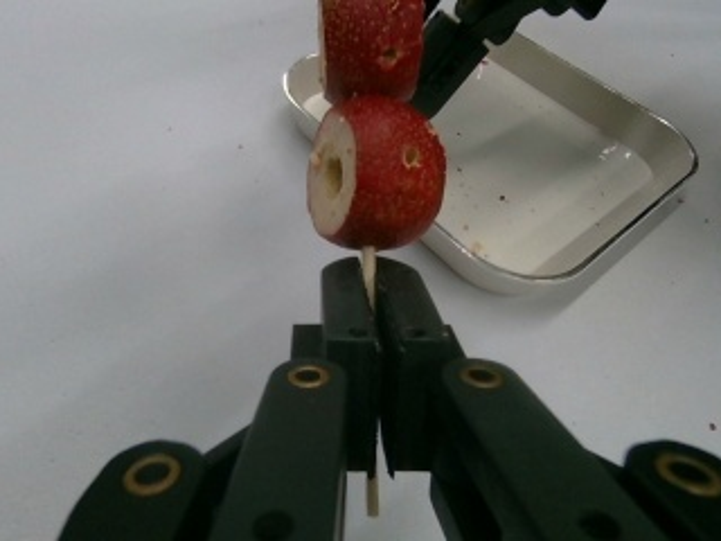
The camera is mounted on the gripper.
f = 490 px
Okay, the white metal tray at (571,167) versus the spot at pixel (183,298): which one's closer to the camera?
The spot at pixel (183,298).
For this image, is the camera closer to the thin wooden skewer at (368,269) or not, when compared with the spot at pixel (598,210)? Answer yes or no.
Yes.
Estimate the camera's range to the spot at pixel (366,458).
7.7 cm.
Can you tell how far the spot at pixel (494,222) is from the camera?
20.4 cm.
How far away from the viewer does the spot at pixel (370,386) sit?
7.8 cm.
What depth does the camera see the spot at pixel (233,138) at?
21.0 cm.
